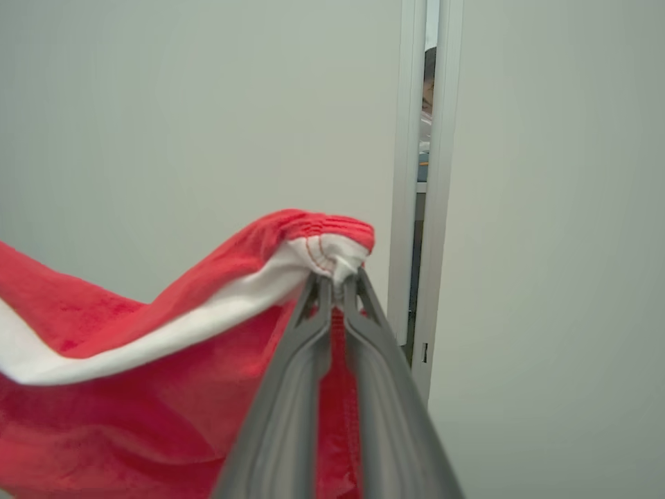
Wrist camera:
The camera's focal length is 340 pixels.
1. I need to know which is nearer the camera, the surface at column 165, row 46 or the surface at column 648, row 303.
surface at column 648, row 303
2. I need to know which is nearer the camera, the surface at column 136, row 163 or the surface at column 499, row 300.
surface at column 499, row 300
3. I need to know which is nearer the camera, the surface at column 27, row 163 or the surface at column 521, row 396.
surface at column 521, row 396
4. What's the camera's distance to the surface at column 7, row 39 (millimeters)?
619
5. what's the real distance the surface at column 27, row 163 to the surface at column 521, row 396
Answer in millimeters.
1109
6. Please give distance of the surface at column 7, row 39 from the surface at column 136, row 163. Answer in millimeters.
350
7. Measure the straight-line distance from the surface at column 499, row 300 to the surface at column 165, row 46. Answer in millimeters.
732
